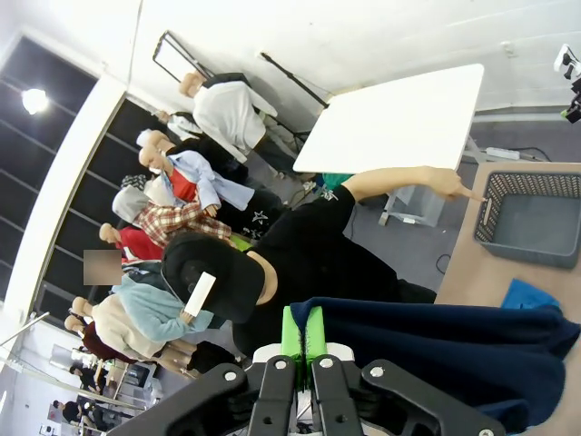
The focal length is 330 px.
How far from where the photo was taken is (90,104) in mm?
5418

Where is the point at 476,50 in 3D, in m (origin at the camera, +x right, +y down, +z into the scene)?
(1.109, -1.005, 1.572)

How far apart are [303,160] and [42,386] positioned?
287.52 inches

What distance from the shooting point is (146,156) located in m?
2.194

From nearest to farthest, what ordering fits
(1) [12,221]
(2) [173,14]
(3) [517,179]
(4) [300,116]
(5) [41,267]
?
(3) [517,179], (2) [173,14], (4) [300,116], (1) [12,221], (5) [41,267]

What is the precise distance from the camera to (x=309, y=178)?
359.3 cm

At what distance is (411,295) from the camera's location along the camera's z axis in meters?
1.046

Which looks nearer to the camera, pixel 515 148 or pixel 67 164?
pixel 515 148

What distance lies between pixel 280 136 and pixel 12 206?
219.57 inches

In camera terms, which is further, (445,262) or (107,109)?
(107,109)

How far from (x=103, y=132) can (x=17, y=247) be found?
298.8cm

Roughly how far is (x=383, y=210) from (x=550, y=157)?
1.349 m

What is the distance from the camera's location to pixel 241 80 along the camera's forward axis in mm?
3079

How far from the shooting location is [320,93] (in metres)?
3.059

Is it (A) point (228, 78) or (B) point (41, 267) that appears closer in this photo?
(A) point (228, 78)

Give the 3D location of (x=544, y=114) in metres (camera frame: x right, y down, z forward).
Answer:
(1.665, -0.681, 1.629)

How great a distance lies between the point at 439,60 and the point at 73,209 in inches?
265.08

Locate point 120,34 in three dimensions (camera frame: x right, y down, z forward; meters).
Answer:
(-2.238, -2.426, 3.452)

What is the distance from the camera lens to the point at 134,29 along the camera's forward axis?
126.81 inches

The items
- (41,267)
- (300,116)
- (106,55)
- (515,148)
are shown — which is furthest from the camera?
(41,267)

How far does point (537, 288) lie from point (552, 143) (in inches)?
57.80

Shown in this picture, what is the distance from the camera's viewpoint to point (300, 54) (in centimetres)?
255.4

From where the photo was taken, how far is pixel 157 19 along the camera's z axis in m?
2.826
